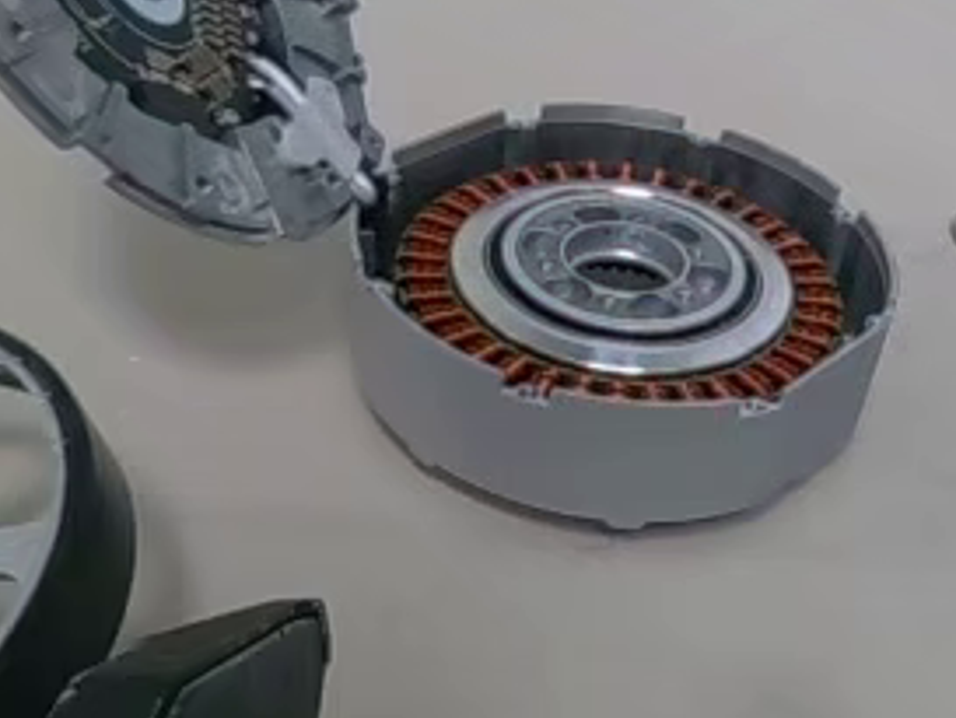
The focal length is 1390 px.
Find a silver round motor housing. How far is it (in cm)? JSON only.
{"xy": [611, 446], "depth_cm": 18.9}
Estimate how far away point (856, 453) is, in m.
0.225
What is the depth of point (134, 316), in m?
0.215
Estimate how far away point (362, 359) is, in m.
0.203
